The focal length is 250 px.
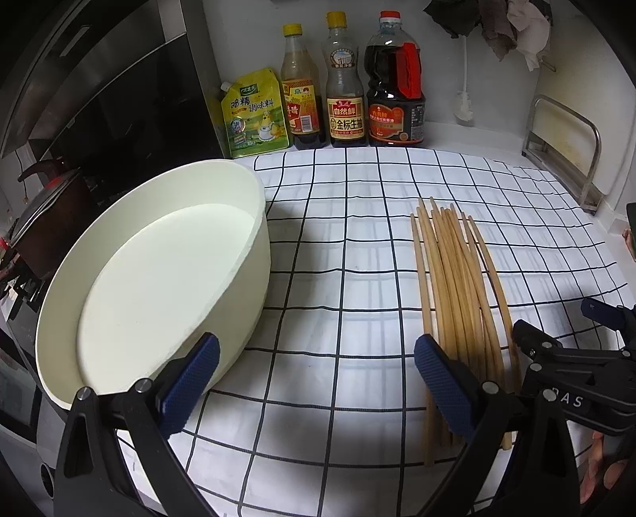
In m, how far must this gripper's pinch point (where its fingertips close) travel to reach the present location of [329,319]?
0.056

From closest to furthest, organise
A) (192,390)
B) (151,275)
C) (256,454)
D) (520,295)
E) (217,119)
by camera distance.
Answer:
(192,390) → (256,454) → (520,295) → (151,275) → (217,119)

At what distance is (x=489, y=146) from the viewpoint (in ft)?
1.259

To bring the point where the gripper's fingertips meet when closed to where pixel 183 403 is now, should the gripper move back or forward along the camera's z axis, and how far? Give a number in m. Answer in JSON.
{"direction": "back", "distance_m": 0.062}

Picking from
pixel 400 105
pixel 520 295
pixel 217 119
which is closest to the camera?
pixel 520 295

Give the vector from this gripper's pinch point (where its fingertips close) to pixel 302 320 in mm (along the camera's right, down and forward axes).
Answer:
(-12, 7, 57)

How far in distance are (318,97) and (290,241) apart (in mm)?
278

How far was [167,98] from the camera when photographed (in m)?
0.313

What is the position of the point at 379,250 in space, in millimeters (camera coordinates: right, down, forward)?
(59, -16, 226)

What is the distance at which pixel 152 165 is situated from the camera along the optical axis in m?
0.431

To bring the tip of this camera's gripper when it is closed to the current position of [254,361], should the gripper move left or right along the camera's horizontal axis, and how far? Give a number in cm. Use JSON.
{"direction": "left", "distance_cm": 4.6}

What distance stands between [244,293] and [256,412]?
0.084 meters

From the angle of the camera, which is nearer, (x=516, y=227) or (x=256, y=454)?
(x=256, y=454)

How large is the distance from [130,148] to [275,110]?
14.07 inches

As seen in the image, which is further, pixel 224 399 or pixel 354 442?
pixel 224 399

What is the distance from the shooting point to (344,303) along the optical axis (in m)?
0.194

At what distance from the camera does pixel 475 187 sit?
27.8 centimetres

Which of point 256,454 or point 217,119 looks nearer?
point 256,454

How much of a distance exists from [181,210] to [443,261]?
317 mm

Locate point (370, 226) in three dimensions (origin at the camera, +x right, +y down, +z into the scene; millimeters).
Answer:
(56, -43, 250)

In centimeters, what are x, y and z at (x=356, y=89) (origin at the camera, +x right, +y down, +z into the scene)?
(6.4, -29.1, 31.9)

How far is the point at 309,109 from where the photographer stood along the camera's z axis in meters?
0.348

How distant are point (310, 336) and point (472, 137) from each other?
0.506 meters

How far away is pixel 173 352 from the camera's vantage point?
0.092m

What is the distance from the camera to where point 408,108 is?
0.975 ft

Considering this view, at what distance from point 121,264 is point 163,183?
0.388 feet

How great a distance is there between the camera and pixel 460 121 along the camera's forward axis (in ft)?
1.218
